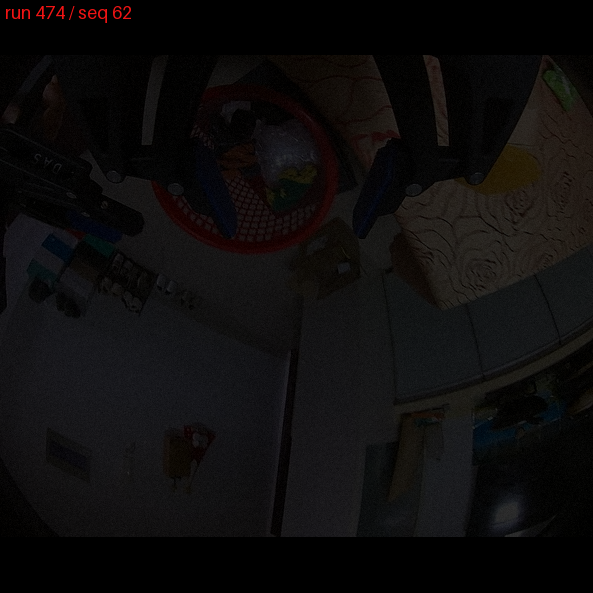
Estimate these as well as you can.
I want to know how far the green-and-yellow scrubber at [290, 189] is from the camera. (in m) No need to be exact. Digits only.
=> 0.3
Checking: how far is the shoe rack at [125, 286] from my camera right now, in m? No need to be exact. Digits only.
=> 1.3
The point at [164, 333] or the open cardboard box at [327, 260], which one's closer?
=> open cardboard box at [327, 260]
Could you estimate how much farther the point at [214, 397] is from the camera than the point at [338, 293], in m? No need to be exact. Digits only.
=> 0.6
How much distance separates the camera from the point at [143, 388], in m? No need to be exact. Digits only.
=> 1.3
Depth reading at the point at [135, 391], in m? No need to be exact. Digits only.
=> 1.2
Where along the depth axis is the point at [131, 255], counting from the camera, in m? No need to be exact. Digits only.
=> 1.3
